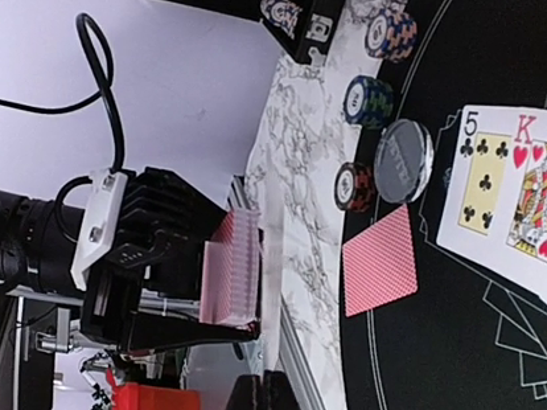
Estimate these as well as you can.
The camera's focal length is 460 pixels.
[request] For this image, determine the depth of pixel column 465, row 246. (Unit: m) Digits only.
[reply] 0.251
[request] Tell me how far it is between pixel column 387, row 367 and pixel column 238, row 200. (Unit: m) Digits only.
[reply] 0.475
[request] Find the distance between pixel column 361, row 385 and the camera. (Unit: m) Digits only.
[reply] 0.331
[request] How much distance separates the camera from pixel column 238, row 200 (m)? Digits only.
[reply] 0.742
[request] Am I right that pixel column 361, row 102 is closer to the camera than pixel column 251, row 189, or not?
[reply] Yes
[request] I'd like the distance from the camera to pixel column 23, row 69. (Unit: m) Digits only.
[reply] 0.625
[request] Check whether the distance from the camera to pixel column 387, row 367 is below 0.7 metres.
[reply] Yes
